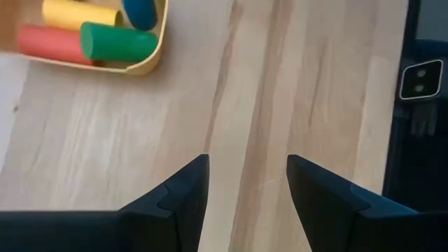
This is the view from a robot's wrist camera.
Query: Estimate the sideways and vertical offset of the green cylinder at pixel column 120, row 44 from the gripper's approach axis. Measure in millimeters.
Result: 102 mm to the left and 57 mm up
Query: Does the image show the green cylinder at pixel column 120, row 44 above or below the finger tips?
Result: Above
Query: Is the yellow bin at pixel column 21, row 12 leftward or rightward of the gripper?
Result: Left
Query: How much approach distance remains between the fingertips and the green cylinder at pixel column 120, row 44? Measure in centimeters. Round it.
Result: 11 cm
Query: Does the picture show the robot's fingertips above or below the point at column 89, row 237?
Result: Above
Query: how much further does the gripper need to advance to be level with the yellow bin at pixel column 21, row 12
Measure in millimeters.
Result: 135 mm
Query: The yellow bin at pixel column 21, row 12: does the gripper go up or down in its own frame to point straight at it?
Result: Up
